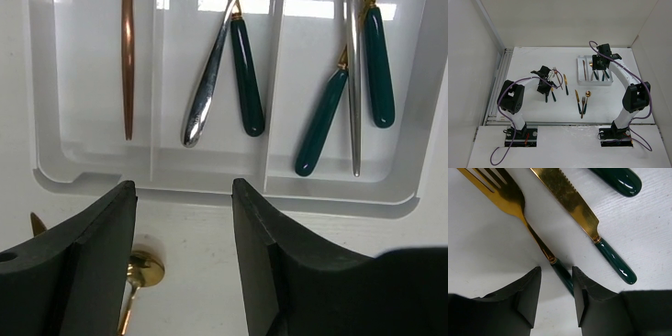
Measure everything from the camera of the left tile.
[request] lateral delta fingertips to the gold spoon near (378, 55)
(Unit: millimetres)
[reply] Right 130 mm.
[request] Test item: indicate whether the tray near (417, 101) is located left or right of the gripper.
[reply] Right.
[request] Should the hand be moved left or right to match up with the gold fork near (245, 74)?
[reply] Right.
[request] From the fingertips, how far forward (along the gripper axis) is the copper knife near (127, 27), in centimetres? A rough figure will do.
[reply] 15 cm.
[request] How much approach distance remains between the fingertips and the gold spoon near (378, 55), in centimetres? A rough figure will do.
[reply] 12 cm.
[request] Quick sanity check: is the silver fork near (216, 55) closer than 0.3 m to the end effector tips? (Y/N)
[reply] Y.
